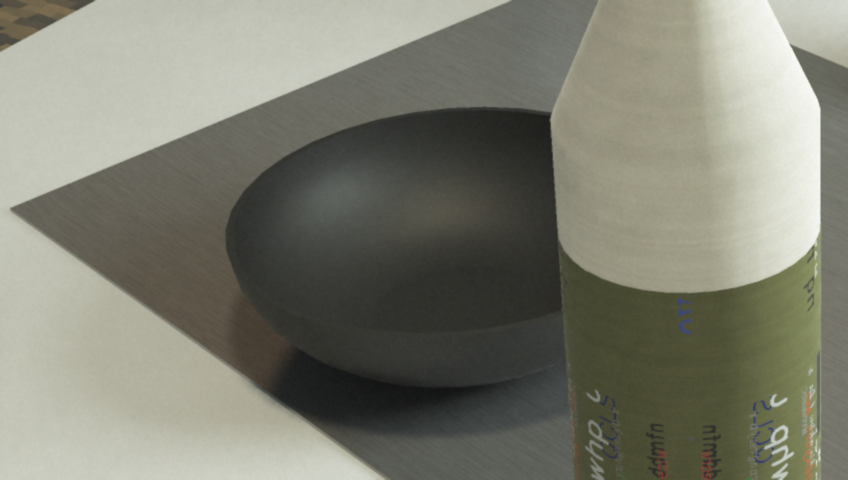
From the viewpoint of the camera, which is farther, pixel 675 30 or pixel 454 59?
pixel 454 59

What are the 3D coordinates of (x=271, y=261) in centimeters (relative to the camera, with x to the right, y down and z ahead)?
(-6.0, 0.9, 93.5)

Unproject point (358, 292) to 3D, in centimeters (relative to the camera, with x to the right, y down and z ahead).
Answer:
(-2.6, 2.1, 94.9)

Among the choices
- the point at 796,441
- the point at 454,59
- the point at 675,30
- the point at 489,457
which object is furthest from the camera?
the point at 454,59

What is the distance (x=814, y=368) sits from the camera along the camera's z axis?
69.4 centimetres

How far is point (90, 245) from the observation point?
101.0cm

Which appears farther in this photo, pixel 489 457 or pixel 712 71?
pixel 489 457

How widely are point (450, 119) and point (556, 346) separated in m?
0.164

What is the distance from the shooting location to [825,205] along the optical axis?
0.986 meters

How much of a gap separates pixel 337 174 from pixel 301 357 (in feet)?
0.297

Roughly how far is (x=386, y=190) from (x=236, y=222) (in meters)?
0.086

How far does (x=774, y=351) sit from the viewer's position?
0.673 meters

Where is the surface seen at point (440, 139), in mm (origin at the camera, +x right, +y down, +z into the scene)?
(7, -42, 984)

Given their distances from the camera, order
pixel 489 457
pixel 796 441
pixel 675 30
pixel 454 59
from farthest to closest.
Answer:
pixel 454 59 → pixel 489 457 → pixel 796 441 → pixel 675 30

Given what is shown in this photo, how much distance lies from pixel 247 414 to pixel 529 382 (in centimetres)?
10.7

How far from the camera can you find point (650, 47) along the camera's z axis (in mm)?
636

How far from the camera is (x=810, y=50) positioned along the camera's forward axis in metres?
1.115

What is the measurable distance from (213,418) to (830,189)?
0.939 ft

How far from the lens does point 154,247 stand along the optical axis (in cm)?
100.4

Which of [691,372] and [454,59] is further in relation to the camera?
[454,59]

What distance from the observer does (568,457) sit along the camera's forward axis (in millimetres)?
849

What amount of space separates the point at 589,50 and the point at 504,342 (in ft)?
0.672

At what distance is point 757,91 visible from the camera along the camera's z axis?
639 millimetres
